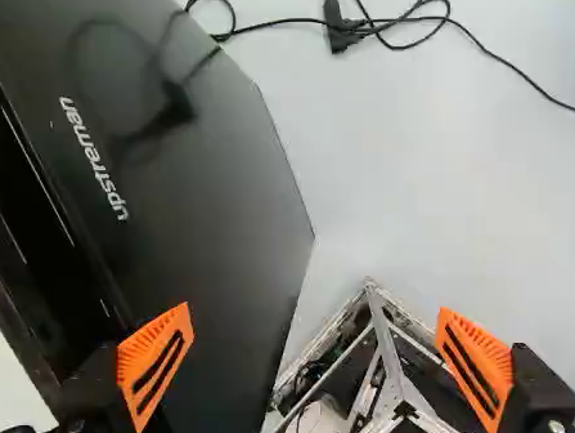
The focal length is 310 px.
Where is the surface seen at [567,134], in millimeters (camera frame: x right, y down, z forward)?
(767, -225, 796)

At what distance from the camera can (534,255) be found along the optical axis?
0.85m

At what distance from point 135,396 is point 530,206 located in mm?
1048

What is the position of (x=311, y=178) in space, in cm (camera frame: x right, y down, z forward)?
(7.4, -10.9, 91.2)

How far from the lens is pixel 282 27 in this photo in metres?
0.87

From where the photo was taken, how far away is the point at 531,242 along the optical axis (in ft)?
2.78

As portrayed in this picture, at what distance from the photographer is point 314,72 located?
2.863 feet

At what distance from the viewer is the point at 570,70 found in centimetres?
77.5

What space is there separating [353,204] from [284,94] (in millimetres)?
359

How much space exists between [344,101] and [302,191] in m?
0.27

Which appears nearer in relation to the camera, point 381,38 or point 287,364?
point 381,38

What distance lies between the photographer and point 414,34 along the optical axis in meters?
0.82

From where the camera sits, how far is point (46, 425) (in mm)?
1174

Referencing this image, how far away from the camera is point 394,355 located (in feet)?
1.64

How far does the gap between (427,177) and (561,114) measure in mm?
383

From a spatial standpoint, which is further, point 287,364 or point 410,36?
point 287,364

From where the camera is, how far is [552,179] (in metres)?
0.82

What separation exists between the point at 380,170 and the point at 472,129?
27.1 cm

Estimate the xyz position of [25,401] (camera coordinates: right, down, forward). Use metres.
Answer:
(-0.998, 0.703, 1.170)

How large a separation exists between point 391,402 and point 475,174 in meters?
0.70
